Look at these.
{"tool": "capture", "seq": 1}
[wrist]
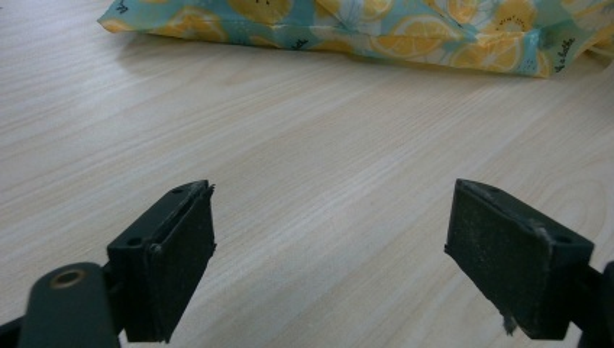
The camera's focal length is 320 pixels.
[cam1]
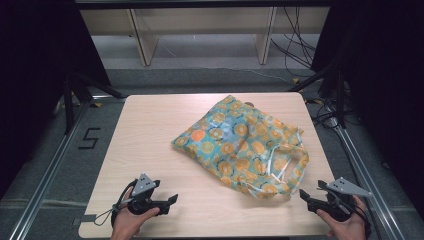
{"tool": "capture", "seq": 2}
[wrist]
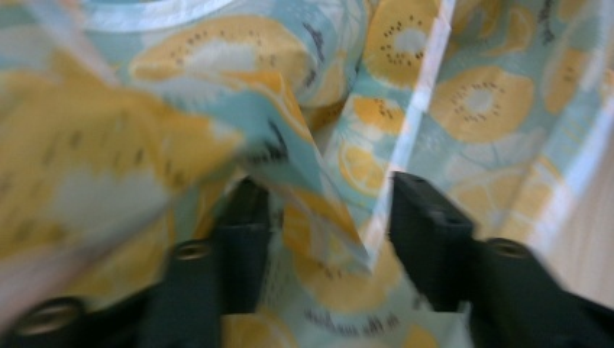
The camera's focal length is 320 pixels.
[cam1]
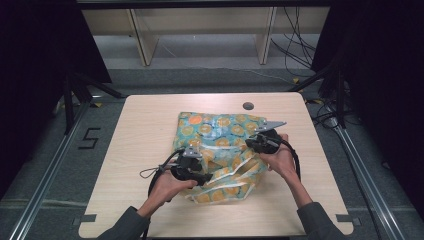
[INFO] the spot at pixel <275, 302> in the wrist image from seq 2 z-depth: 146 millimetres
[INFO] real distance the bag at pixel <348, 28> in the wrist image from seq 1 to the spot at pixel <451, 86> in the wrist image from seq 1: 84 millimetres
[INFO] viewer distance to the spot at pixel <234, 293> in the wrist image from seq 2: 77 millimetres
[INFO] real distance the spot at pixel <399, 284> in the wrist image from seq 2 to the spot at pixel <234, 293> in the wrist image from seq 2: 102 millimetres
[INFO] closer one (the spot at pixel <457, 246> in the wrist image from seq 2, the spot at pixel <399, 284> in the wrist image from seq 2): The spot at pixel <457, 246> in the wrist image from seq 2
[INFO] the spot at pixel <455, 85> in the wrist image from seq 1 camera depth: 224 millimetres
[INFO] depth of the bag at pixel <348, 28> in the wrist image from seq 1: 211 millimetres
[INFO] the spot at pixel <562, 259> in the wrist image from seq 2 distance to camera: 175 millimetres
